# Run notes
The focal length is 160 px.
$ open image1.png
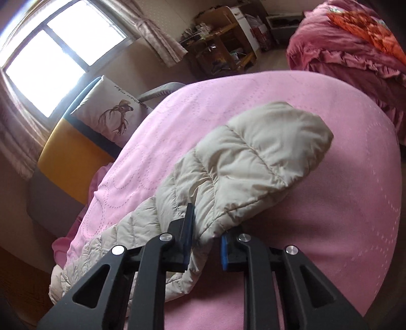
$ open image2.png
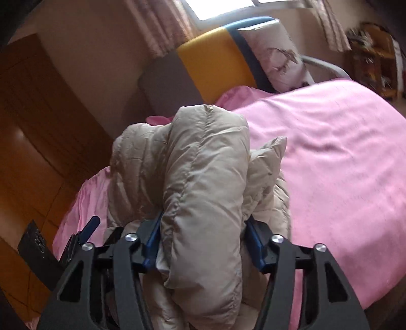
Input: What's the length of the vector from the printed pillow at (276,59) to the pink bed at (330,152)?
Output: 81.3 cm.
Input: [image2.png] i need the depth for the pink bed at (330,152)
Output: 22.8 cm.
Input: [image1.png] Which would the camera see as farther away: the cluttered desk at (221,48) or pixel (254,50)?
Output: Pixel (254,50).
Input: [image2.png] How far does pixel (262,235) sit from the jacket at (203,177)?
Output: 5.1 cm.
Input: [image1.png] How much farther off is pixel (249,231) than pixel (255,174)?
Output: 5.6 cm.
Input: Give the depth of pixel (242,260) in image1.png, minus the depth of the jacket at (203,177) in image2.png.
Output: -2.9 cm.
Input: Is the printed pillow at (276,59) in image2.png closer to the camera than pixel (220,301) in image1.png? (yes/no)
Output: No.
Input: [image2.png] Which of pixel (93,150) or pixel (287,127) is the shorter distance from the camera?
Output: Pixel (287,127).
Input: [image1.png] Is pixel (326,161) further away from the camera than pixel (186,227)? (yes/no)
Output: Yes.
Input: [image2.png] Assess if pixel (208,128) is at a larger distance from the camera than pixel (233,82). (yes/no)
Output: No.
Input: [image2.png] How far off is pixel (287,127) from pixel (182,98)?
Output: 86.8 cm.
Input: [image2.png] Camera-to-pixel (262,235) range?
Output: 8.4 cm.
